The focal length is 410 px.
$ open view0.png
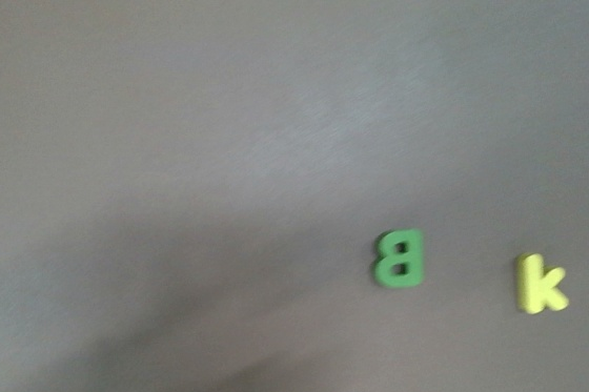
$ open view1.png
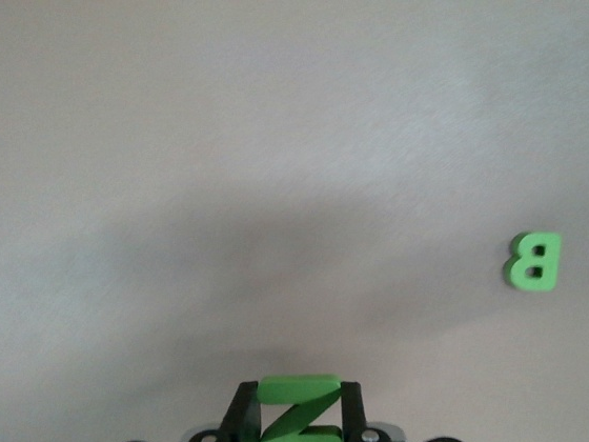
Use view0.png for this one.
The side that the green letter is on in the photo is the right.
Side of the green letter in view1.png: right.
